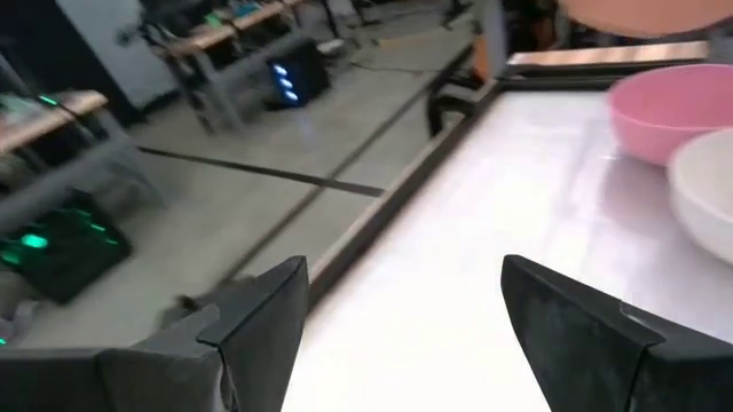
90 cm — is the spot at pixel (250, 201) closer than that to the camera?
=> No
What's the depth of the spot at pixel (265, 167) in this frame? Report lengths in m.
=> About 2.493 m
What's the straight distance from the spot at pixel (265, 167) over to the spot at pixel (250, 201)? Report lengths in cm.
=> About 34.2 cm
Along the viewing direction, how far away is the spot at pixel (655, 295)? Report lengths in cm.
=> About 32.2 cm
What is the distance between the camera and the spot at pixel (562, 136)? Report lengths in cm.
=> About 56.7 cm
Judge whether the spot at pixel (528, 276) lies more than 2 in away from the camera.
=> Yes
